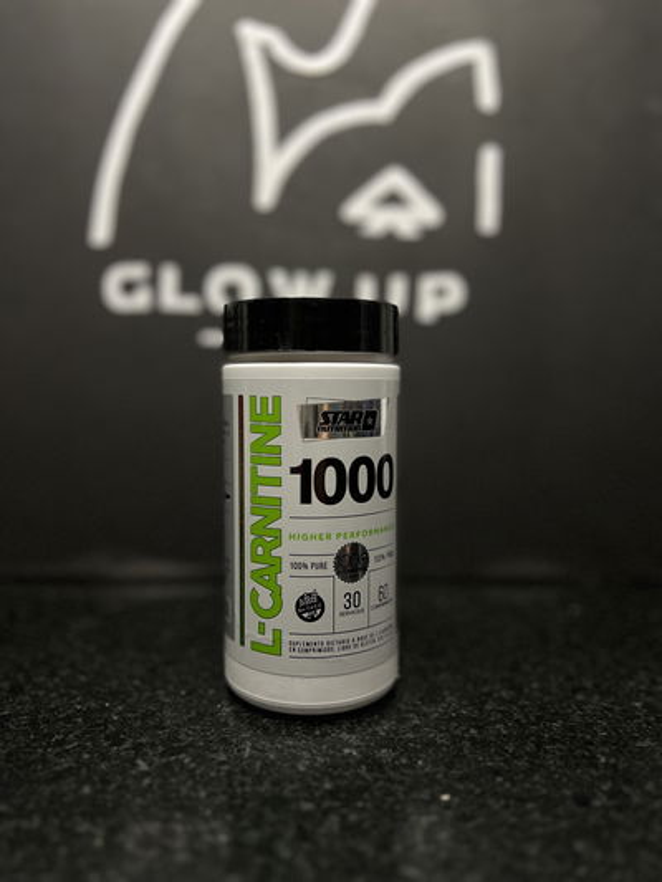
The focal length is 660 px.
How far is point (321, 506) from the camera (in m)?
0.214
